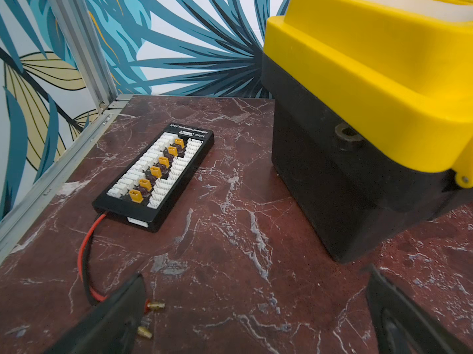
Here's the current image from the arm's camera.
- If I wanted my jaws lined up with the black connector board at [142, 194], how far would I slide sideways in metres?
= left by 0.12
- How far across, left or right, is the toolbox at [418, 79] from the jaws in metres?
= right by 0.07
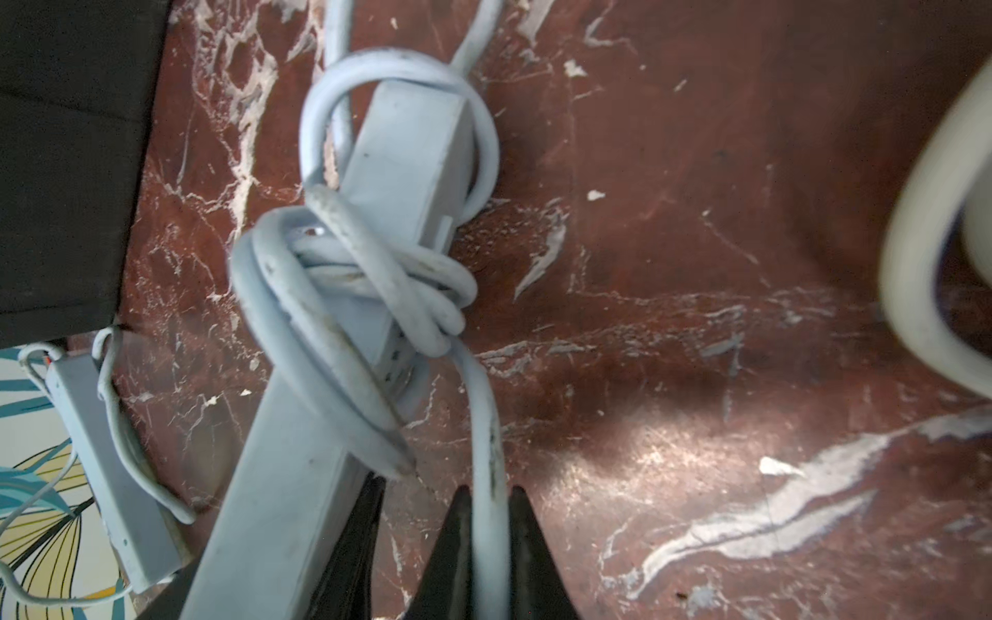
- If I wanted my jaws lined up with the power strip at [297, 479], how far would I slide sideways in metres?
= left by 0.05
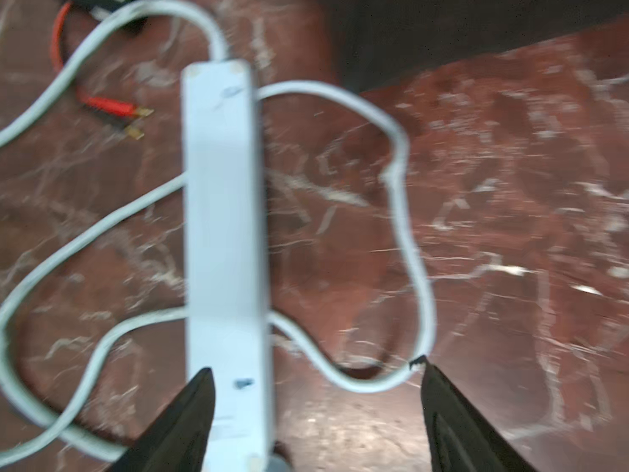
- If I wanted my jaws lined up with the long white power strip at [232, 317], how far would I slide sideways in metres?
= left by 0.05
